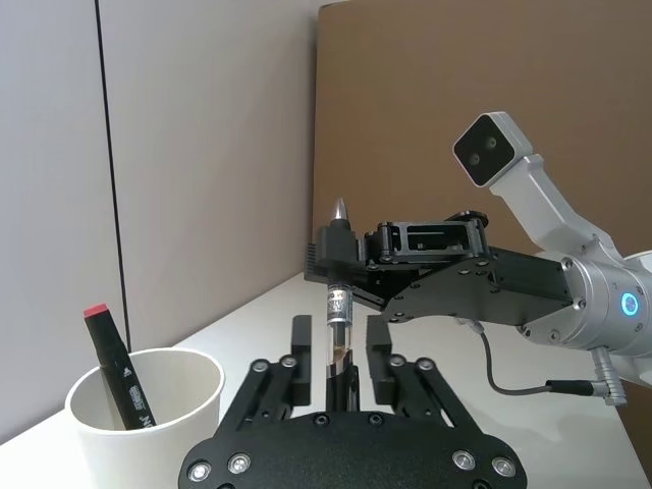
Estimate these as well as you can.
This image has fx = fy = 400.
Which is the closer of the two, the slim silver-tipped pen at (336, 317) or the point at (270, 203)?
the slim silver-tipped pen at (336, 317)
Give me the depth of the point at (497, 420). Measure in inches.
16.0 in
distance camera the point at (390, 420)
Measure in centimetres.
12.2 cm
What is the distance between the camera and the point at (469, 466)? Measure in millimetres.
105 mm
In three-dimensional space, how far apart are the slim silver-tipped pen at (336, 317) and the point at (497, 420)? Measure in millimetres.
318 mm
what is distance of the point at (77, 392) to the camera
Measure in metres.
0.233 m
